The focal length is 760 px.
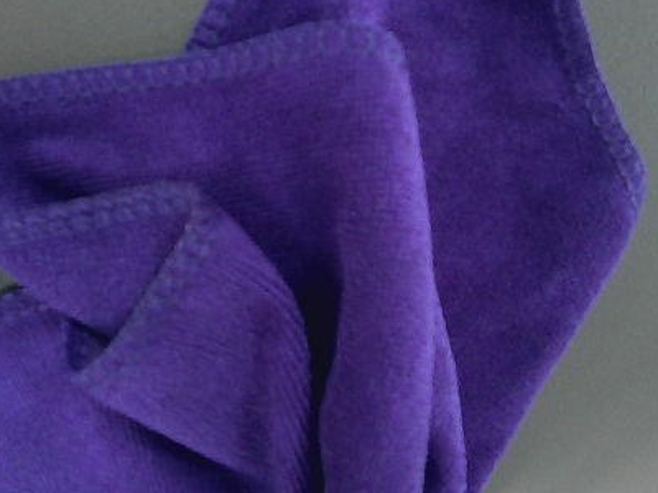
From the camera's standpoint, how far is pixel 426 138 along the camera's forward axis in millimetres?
167

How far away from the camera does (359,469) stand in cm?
13.9

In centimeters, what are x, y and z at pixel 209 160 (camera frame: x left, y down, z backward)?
(2.4, -1.7, -15.2)

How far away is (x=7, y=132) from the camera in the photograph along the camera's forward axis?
0.495 ft

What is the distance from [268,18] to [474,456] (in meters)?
0.11

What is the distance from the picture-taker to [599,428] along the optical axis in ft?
0.62

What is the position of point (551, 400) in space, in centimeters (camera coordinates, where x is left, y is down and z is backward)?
(-5.4, 3.7, -18.7)

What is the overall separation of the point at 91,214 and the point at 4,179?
0.069 feet

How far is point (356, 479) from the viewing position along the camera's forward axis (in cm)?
14.0

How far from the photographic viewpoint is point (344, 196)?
0.462 feet

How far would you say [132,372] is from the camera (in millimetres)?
152

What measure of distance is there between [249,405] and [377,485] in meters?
0.03

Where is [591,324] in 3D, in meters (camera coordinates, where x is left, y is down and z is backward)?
(-0.063, 0.019, -0.185)

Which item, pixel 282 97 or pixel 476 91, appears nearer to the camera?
pixel 282 97

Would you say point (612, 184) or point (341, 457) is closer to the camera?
point (341, 457)

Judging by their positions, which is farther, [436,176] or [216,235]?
[436,176]

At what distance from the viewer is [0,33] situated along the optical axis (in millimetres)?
155

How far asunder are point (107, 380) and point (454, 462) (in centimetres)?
7.4

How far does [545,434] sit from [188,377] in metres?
0.09

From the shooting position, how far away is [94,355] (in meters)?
0.16
